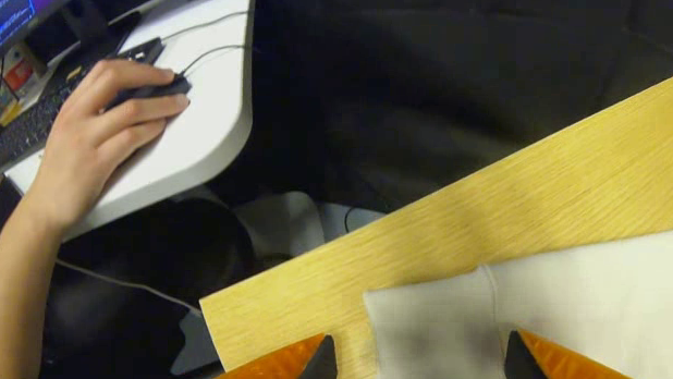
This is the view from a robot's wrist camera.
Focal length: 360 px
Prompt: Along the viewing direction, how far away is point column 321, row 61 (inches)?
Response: 29.0 inches

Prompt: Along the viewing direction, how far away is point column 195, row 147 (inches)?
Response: 9.1 inches

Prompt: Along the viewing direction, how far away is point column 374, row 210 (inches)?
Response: 49.4 inches

